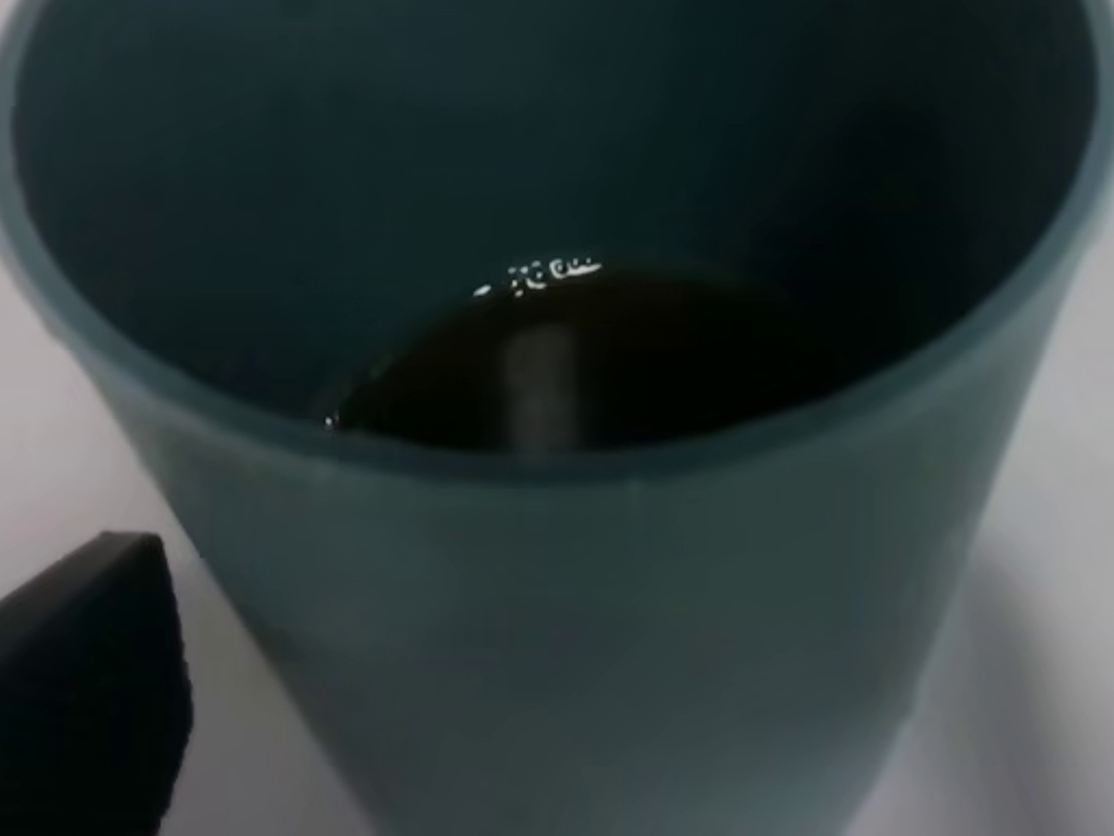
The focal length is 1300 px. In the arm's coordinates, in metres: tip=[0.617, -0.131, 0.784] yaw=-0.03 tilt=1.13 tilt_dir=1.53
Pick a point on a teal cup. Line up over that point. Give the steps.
Teal cup: pixel (370, 55)
Where the gripper would land: (720, 777)
Offset right in the image ≈ -0.037 m
Offset up in the image ≈ 0.050 m
Image right, in the arm's axes = (cos(yaw), sin(yaw)) = (cos(-0.03), sin(-0.03)) = (1.000, -0.030)
Image up, in the arm's axes = (-sin(yaw), cos(yaw)) = (0.030, 1.000)
Move = offset right · image right + offset up · image up = -0.037 · (1.000, -0.030) + 0.050 · (0.030, 1.000) = (-0.035, 0.051) m
New position = tip + move = (0.617, -0.131) + (-0.035, 0.051) = (0.582, -0.080) m
Length of the move = √((-0.035)² + 0.051²) = 0.062 m
Lined up before the move (within 0.02 m)? 0.062 ≥ 0.02, so no
